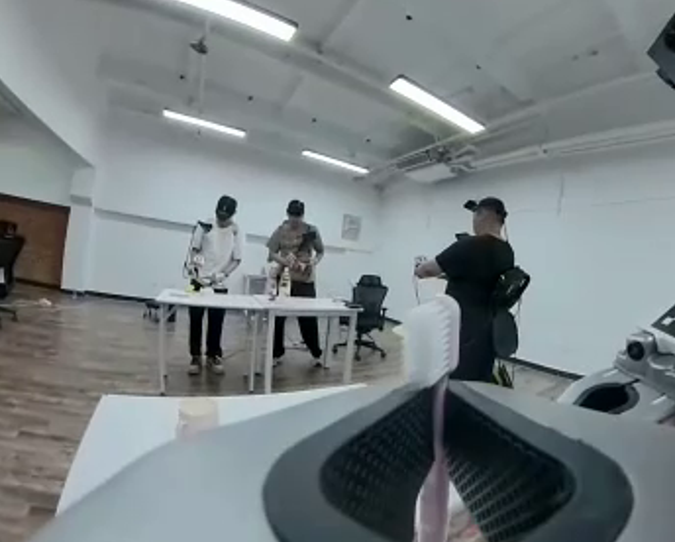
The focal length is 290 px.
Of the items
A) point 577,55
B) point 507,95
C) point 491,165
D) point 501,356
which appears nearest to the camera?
point 501,356

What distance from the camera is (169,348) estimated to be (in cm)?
335.1

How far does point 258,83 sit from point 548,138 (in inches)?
164.75

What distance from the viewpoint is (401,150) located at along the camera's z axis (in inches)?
204.83

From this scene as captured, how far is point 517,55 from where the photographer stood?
234.5 centimetres

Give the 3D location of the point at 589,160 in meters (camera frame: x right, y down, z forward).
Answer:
(2.993, -1.340, 2.554)

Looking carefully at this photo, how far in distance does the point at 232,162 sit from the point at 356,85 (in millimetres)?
3019

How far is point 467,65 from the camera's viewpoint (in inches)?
108.25

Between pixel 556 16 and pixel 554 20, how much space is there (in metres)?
0.05

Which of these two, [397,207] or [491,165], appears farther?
[397,207]

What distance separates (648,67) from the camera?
160.0 cm

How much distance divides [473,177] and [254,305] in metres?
3.73

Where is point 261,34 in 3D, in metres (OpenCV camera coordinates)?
(-0.998, -2.518, 2.775)

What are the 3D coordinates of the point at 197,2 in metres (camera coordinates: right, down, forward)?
(-1.177, -1.850, 1.687)

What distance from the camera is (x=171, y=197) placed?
5160mm

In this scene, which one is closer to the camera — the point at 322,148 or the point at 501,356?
the point at 501,356

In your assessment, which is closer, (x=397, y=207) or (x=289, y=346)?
(x=289, y=346)

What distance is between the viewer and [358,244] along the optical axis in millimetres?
6441

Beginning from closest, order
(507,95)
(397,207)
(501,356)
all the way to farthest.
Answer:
(501,356) → (507,95) → (397,207)

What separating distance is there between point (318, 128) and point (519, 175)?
3.38 m

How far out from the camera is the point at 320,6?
96.48 inches

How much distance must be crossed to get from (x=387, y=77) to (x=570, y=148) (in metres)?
2.50

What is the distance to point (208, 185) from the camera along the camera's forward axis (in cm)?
535.7
